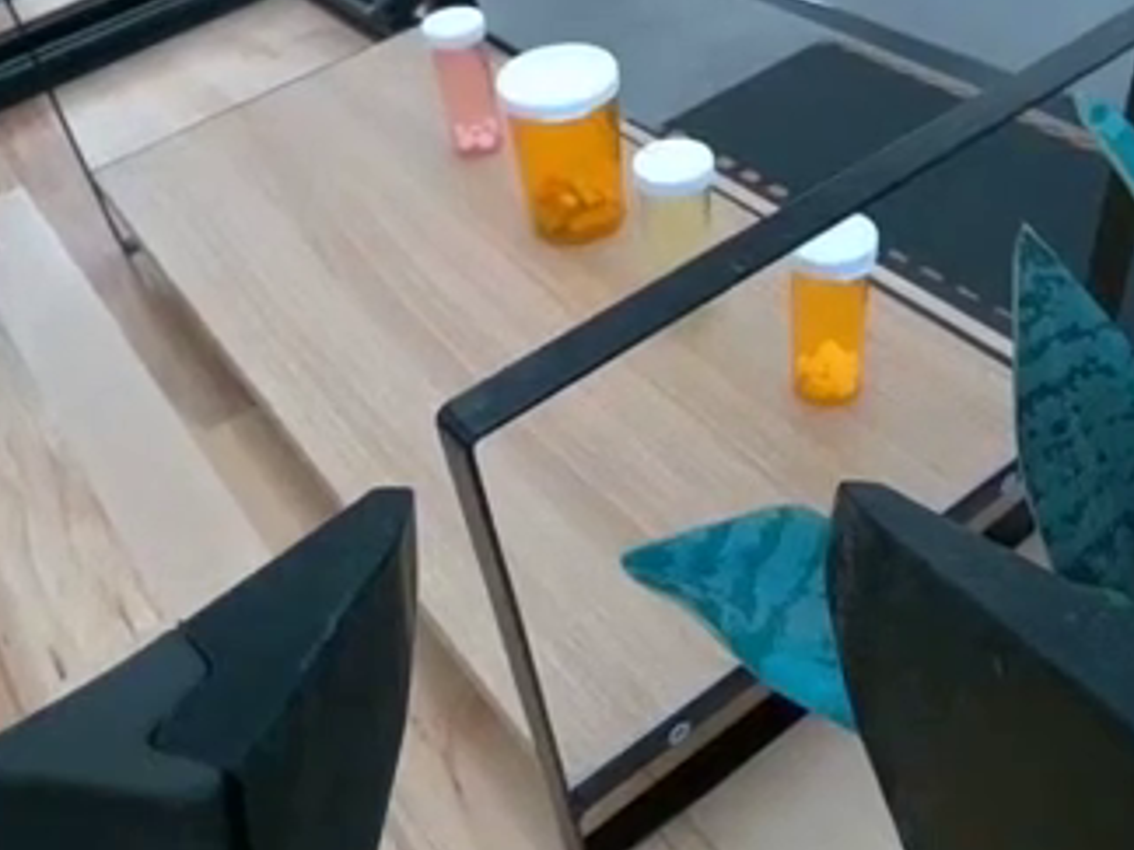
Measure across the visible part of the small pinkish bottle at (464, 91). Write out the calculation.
True size ≈ 6.5 cm
Endpoints: (450, 7), (475, 155)
Size in the image = √((475 - 450)² + (155 - 7)²) = 150 px
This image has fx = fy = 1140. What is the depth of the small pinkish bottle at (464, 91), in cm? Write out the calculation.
Depth = focal length · true size / size in the image = 1140 · 6.5 / 150 = 49.4 cm
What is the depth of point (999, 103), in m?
0.266
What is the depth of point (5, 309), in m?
0.558
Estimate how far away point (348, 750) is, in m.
0.079
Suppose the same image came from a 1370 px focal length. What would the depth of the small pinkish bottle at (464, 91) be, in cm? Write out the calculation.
Depth = focal length · true size / size in the image = 1370 · 6.5 / 150 = 59.4 cm
